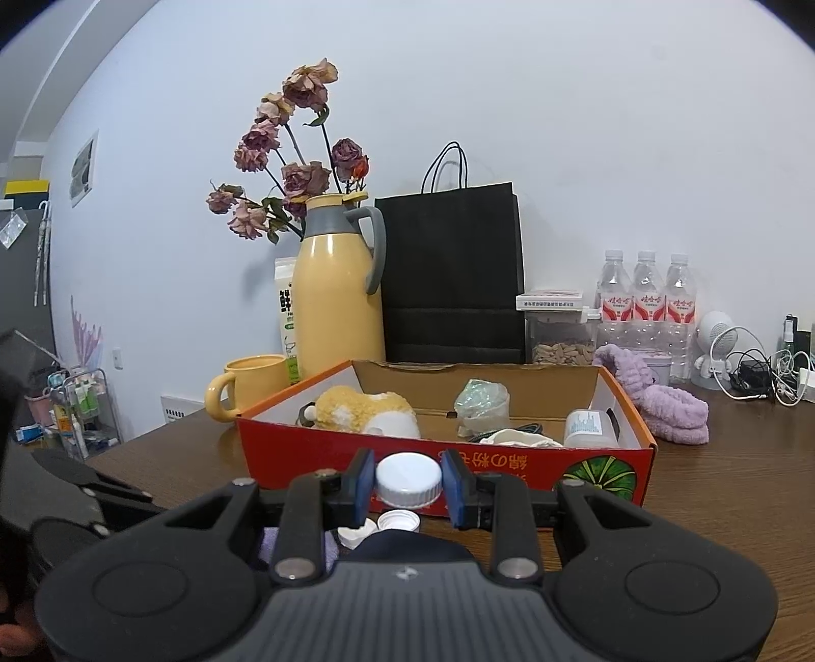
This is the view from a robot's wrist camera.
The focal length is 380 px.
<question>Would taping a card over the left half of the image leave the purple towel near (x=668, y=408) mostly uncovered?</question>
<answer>yes</answer>
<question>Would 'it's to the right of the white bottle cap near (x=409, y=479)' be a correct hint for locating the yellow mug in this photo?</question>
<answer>no</answer>
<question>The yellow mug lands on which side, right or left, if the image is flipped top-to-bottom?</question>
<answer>left</answer>
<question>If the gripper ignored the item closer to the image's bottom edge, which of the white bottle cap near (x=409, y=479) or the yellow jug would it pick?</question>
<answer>the yellow jug</answer>
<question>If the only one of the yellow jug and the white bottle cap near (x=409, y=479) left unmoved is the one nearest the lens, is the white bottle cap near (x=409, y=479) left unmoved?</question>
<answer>yes</answer>
